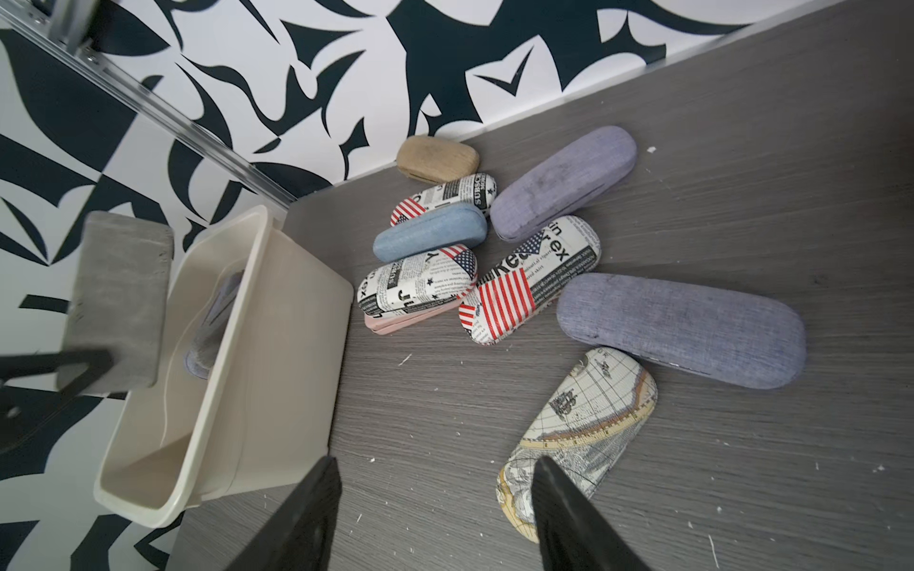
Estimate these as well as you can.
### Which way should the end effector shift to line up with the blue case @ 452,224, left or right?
right

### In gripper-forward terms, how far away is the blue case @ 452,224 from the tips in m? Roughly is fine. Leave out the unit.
0.31

